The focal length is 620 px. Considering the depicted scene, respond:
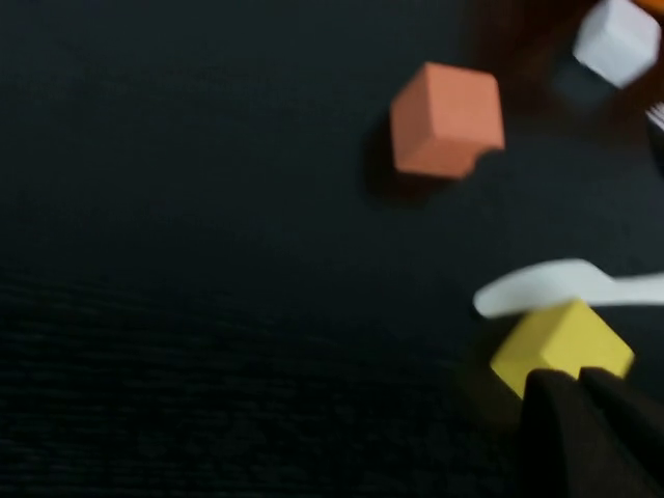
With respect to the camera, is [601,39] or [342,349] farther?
[601,39]

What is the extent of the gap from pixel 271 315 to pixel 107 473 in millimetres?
82

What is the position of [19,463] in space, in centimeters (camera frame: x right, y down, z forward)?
(-10.1, 6.7, 20.6)

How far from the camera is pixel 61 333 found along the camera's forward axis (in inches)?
8.87

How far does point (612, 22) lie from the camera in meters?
0.358

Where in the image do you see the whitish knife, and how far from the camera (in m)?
(560, 288), 0.300 m

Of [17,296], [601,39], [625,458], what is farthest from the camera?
[601,39]

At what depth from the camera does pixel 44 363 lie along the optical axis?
220 millimetres

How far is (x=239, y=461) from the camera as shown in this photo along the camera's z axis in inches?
9.06

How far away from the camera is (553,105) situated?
0.360 metres

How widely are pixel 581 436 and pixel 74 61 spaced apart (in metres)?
0.252

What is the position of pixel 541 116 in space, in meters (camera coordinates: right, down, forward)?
(0.119, -0.079, 0.353)

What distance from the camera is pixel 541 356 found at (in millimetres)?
248

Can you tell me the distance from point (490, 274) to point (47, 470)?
7.91 inches

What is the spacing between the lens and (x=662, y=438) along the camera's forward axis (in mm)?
85

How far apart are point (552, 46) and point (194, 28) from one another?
0.216 m

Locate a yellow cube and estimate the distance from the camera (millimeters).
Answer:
(560, 347), 251 millimeters

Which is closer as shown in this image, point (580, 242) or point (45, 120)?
point (45, 120)

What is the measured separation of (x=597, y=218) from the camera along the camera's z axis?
336mm
